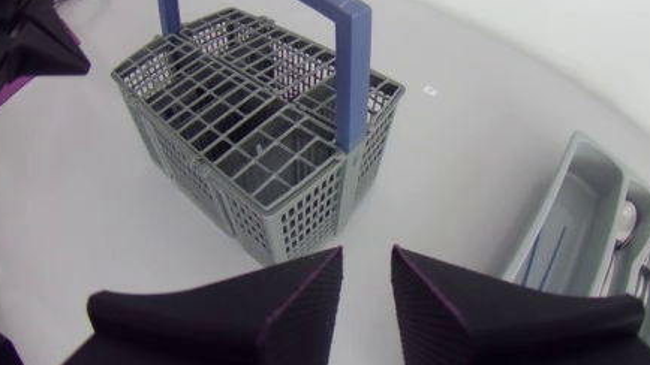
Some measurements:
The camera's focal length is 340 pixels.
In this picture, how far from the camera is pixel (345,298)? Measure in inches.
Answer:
10.7in
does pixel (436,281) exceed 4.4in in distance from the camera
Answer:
no
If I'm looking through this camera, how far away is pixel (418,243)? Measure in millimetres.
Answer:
303mm
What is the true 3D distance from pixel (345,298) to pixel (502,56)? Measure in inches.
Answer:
19.6in
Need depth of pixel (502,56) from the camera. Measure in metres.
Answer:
0.513m
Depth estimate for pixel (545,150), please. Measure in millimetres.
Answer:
381mm
